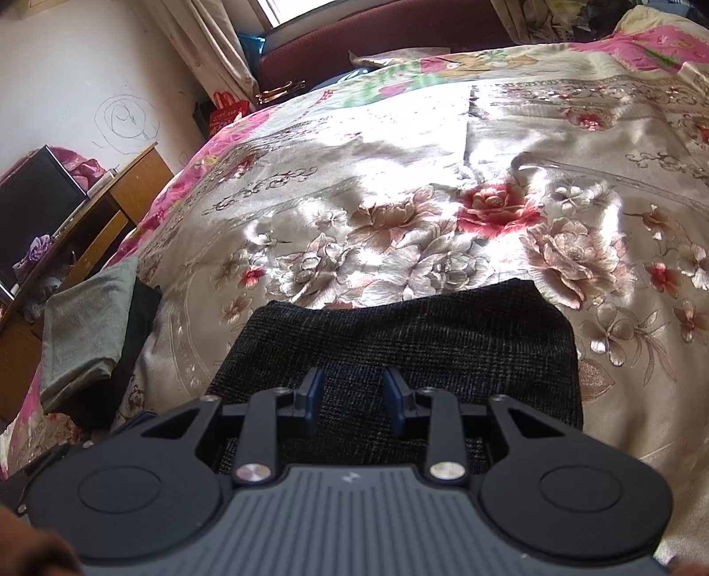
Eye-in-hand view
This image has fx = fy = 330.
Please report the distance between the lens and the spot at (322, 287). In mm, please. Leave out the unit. 319
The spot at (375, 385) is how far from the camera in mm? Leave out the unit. 151
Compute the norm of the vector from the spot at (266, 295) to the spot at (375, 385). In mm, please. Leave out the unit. 211
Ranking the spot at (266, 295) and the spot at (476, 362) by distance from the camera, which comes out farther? spot at (266, 295)
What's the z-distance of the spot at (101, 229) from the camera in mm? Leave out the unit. 1102
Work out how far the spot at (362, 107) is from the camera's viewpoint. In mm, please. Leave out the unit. 695
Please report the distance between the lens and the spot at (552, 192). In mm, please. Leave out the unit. 289
